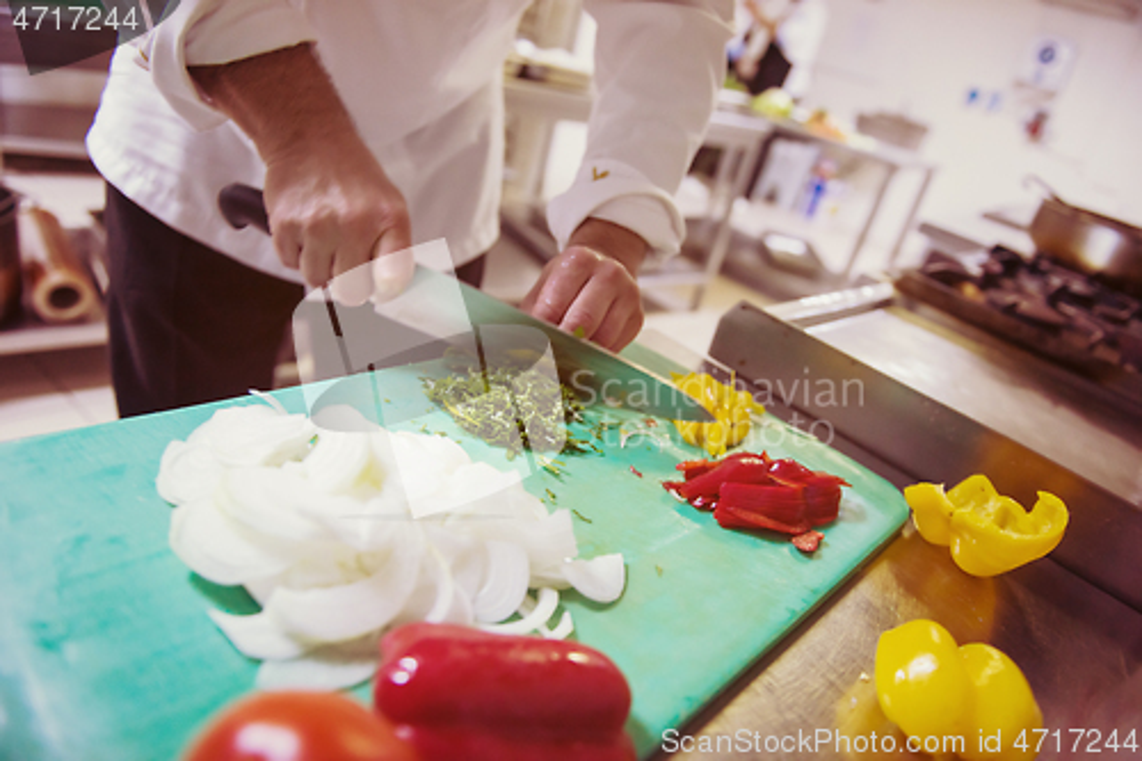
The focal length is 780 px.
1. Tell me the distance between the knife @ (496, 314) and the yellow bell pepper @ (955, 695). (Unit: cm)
31.1 cm
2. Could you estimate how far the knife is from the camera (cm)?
48.3 cm
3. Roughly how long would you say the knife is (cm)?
33.3 cm
